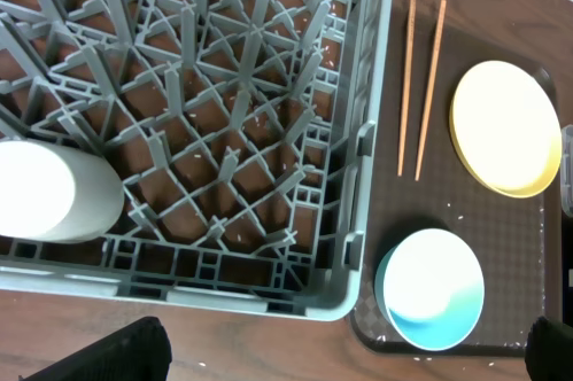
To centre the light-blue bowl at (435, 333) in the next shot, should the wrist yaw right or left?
right
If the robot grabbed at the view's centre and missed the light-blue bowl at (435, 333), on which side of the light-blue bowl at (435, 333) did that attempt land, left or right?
left
